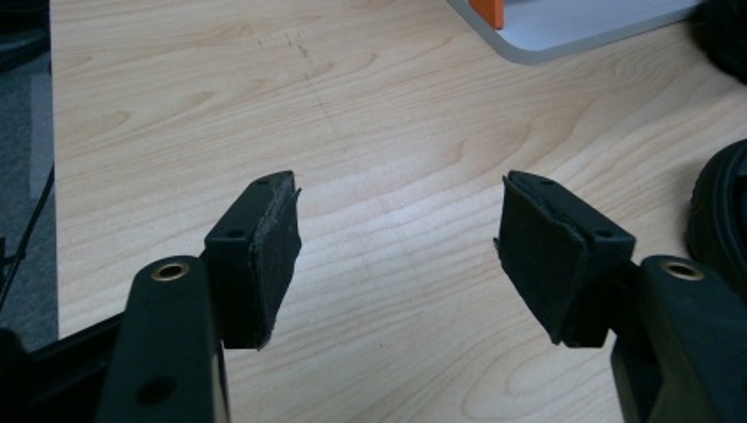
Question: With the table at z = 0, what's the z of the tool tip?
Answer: Approximately 86 mm

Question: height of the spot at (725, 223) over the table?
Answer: Approximately 27 mm

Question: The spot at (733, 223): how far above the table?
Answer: Approximately 27 mm

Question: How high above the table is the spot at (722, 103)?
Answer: Approximately 0 mm

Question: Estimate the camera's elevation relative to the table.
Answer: Approximately 175 mm

